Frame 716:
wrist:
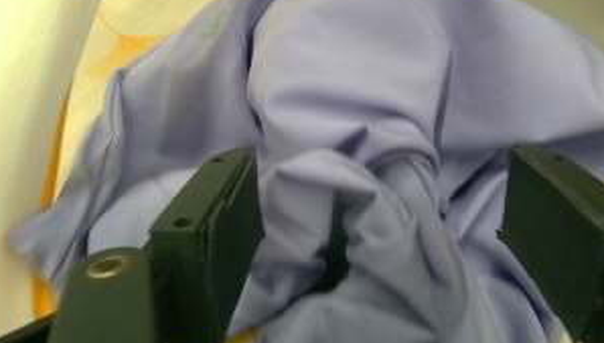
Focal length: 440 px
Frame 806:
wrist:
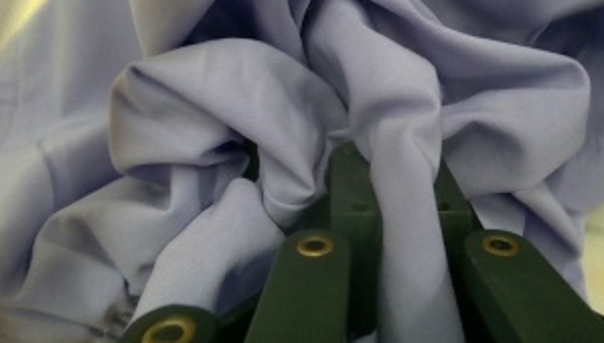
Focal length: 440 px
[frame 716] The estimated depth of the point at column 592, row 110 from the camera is 5.0 in.
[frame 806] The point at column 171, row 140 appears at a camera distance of 3.9 in.
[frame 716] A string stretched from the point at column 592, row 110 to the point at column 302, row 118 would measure 3.6 in.
